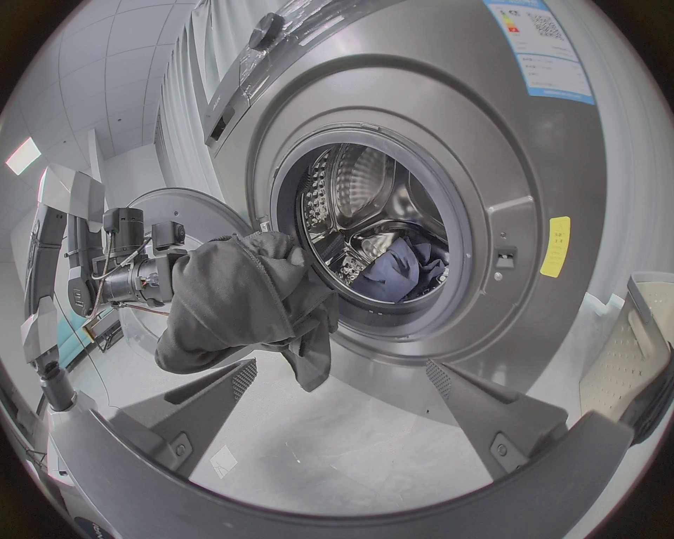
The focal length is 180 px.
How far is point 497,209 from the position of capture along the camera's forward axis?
12.3 centimetres

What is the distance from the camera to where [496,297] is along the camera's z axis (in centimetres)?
15.4

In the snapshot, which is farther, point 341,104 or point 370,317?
point 370,317

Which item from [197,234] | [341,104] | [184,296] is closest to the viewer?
[184,296]

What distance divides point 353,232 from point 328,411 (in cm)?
58.2

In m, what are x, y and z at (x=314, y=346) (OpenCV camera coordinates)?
(-0.031, 0.101, 0.226)

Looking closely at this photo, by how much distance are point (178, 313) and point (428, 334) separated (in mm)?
297

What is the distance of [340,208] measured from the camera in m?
0.60

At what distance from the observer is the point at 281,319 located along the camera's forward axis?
0.540ft

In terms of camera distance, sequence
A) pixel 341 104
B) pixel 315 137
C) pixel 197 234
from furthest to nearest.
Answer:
pixel 197 234 → pixel 315 137 → pixel 341 104

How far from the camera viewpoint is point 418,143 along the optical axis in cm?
13.7

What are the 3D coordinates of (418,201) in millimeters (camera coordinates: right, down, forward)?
(199, -166, 414)

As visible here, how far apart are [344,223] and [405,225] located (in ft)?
0.71

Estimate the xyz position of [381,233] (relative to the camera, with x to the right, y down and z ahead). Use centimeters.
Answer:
(13.5, -10.8, 54.8)

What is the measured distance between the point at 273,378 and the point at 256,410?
14.3 centimetres

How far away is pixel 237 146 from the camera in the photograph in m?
0.27

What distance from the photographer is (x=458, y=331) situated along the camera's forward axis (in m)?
0.20

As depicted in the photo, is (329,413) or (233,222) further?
(329,413)

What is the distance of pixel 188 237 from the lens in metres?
0.29

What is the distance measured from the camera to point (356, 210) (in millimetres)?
558

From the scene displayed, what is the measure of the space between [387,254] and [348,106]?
32.1 centimetres

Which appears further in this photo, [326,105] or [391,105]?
[326,105]

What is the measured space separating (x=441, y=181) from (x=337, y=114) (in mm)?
133
